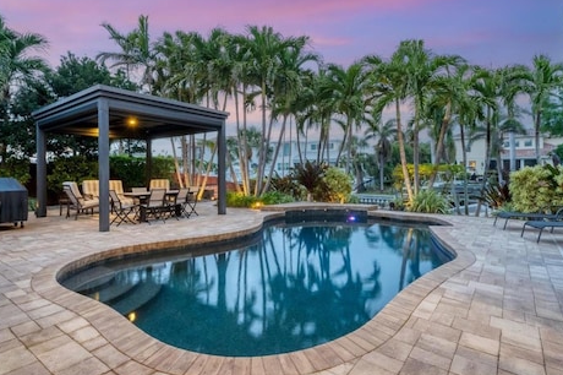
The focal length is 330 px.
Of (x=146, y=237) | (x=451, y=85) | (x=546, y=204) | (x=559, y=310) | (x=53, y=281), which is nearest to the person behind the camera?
(x=559, y=310)

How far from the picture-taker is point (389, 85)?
12.0m

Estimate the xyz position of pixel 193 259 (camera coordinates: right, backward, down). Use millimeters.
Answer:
(-1745, -6681, 1395)

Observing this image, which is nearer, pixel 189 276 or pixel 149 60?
pixel 189 276

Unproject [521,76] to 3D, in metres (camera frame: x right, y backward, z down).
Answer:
(9.39, -13.01, -4.38)

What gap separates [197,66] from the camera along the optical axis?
1316 centimetres

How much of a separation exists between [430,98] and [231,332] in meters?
10.6

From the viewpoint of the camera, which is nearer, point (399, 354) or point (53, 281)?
point (399, 354)

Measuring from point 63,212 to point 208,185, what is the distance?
7656mm

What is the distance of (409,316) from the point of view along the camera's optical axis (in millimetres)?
3384

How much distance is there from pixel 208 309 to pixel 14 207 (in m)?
6.49

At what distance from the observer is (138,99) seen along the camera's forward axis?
8328mm

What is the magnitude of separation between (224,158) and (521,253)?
8.71 meters

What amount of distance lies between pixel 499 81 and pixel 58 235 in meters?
15.1

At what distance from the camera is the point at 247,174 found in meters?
15.2

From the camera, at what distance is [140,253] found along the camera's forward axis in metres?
6.58

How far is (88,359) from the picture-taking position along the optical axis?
8.40ft

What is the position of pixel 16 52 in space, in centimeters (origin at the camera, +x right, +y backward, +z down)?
(-983, -1191, -504)

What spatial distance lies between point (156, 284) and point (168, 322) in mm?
1457

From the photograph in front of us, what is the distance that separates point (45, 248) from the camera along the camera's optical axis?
6076 mm

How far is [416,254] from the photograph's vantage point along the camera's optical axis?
741 centimetres

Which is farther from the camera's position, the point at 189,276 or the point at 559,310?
the point at 189,276

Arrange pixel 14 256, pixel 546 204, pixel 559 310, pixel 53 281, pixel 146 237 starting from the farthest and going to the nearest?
pixel 546 204 → pixel 146 237 → pixel 14 256 → pixel 53 281 → pixel 559 310
